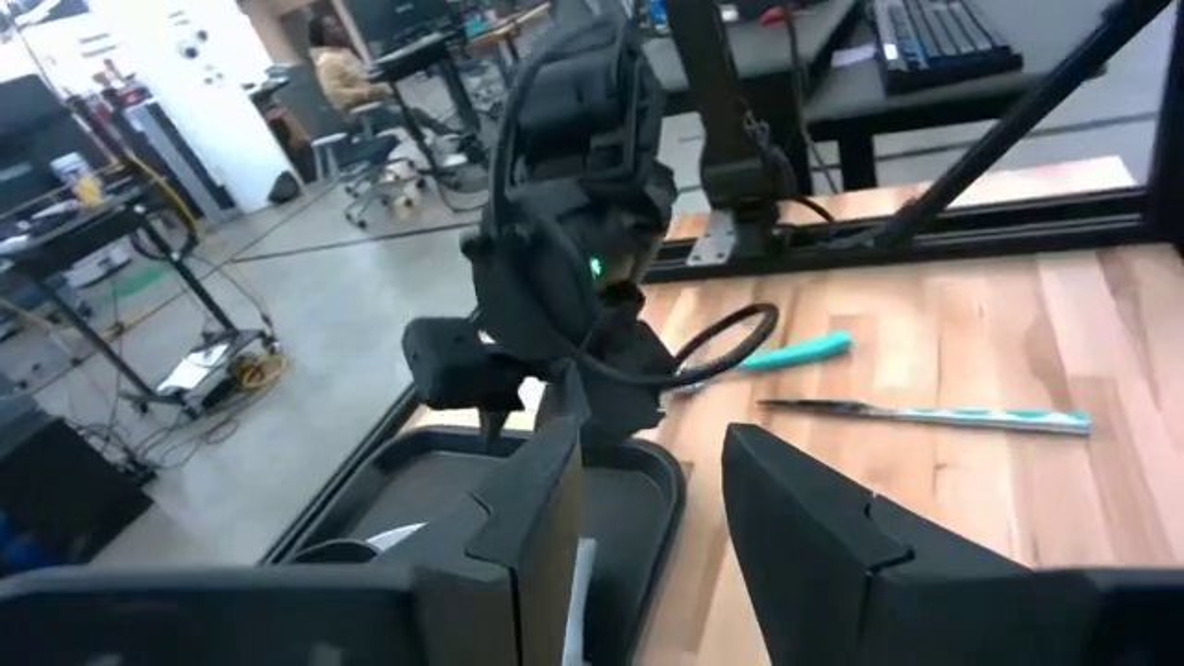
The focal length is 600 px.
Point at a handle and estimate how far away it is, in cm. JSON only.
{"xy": [811, 350], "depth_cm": 54.7}
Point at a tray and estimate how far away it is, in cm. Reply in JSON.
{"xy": [426, 468], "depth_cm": 61.2}
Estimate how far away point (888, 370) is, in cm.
51.0
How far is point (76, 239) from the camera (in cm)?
250.4
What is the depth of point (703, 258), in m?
0.722
